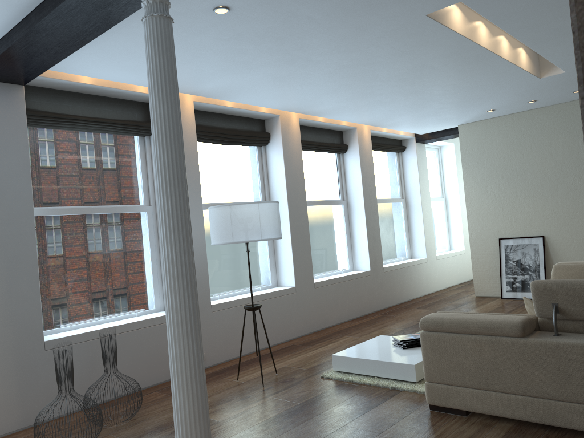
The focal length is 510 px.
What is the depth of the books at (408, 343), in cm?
506.2
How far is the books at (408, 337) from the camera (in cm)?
506.3
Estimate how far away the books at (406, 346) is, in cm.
506.1
